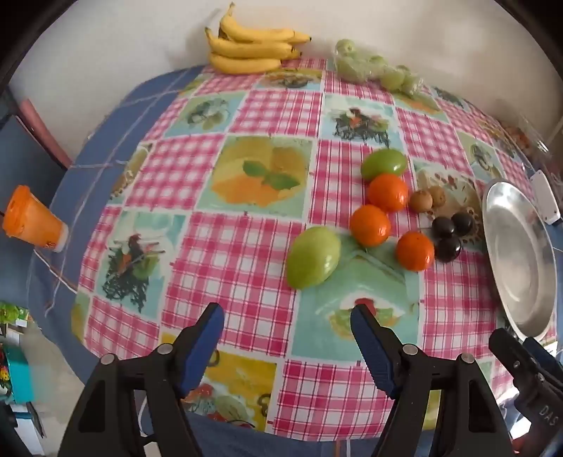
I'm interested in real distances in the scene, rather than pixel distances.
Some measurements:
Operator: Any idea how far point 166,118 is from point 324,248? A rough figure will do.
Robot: About 14 inches
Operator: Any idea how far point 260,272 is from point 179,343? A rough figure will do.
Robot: About 5 inches
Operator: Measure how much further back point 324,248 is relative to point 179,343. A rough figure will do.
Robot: About 3 inches
